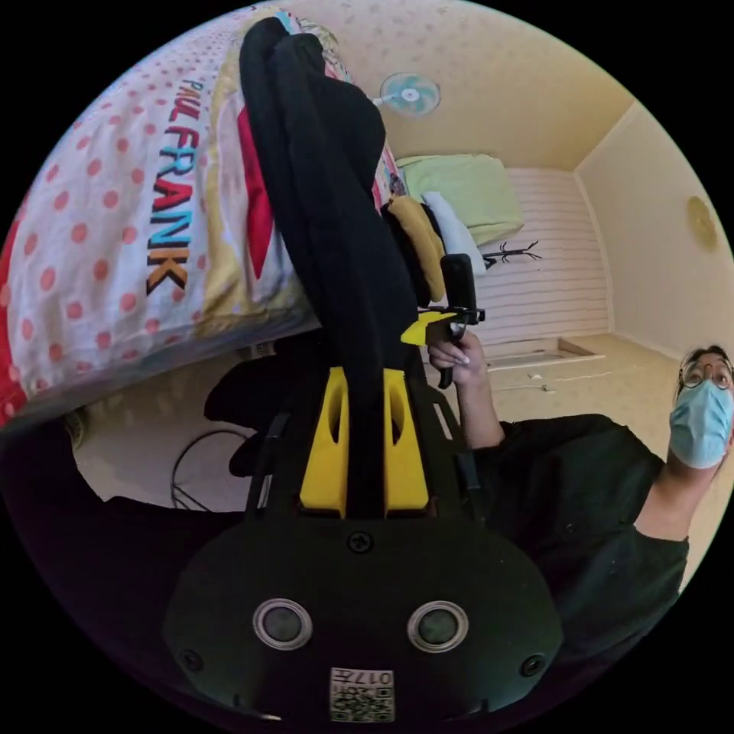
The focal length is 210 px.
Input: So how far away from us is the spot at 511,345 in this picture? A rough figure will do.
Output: ~2.4 metres
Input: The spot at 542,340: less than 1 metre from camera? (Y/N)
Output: N
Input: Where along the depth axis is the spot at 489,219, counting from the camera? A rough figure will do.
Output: ~1.7 metres
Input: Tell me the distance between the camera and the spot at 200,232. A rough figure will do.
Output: ~0.1 metres
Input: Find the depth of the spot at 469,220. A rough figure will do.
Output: ~1.8 metres
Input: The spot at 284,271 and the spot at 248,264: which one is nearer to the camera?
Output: The spot at 248,264
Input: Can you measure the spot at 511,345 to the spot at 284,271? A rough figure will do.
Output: ~2.9 metres
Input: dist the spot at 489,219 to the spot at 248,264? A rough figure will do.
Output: ~2.5 metres
